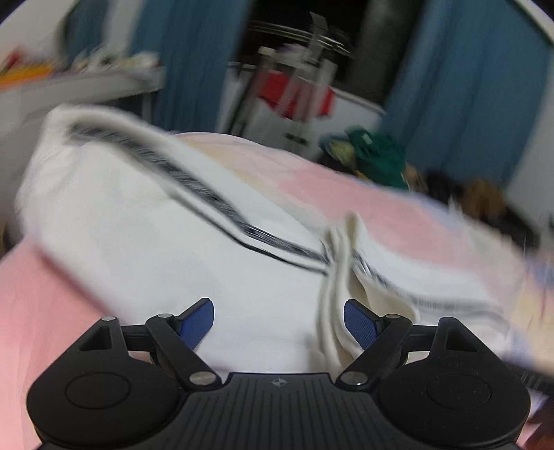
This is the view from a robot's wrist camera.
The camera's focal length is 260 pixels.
The z-distance from the camera to the surface at 225,70 is 153cm.
Looking through the camera, the surface at 472,83 is about 134cm away.
The surface at 248,100 and the surface at 178,123 differ in depth, and the closer of them is the surface at 248,100.
Seen from the camera, the surface at 86,90 lies at a depth of 82cm.
Measured from the camera, the surface at 474,192 is 167cm away.
Seen from the camera, the surface at 194,24 lies at a depth of 132cm.
The Euclidean distance from the surface at 178,123 to the surface at 194,24 measures 79cm.
